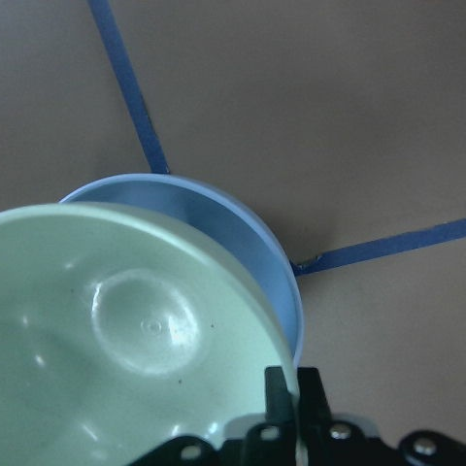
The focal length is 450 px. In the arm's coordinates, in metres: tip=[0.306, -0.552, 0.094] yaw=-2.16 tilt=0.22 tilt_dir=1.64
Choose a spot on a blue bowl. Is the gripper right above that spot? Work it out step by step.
Blue bowl: at (227, 219)
Where the gripper would land: (310, 294)
Error right in the image ≈ -0.039 m
Error up in the image ≈ 0.048 m
Image right, in the arm's axes = (cos(yaw), sin(yaw)) = (cos(-2.16), sin(-2.16)) = (-0.556, -0.831)
Image up, in the arm's axes = (-sin(yaw), cos(yaw)) = (0.831, -0.556)
Move = error right · image right + error up · image up = -0.039 · (-0.556, -0.831) + 0.048 · (0.831, -0.556) = (0.062, 0.006) m
Target = tip + move = (0.306, -0.552) + (0.062, 0.006) = (0.368, -0.546) m
Distance to move = √(0.062² + 0.006²) = 0.062 m
Lined up (within 0.02 m)? 0.062 ≥ 0.02, so no
